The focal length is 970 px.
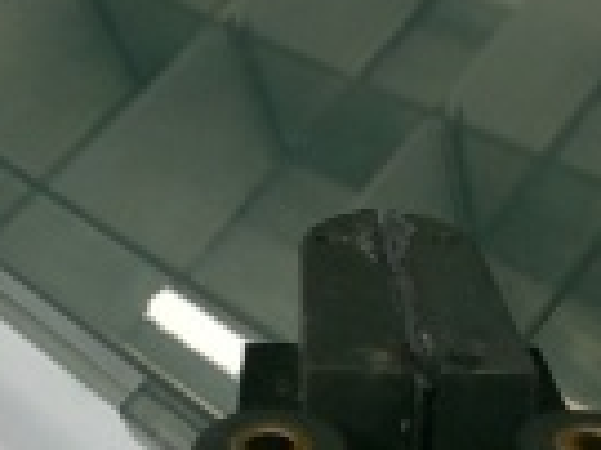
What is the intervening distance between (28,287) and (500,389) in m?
0.093

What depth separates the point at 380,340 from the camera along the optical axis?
0.272ft

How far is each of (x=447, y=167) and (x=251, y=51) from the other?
0.047 meters

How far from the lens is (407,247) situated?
0.104 m

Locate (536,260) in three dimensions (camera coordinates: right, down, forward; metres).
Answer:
(0.041, 0.006, 0.169)

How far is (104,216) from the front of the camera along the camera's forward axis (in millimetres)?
176

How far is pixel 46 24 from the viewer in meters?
0.210

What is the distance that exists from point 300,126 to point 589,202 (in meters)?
0.067

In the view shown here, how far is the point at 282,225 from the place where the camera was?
0.202m

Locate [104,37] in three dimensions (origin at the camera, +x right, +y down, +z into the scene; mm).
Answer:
(-44, -43, 220)

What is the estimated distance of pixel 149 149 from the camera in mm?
178

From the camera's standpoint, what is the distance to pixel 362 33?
0.716ft

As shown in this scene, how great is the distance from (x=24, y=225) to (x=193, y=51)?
1.75 inches

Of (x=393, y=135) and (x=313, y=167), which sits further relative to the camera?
(x=313, y=167)

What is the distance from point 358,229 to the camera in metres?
0.111
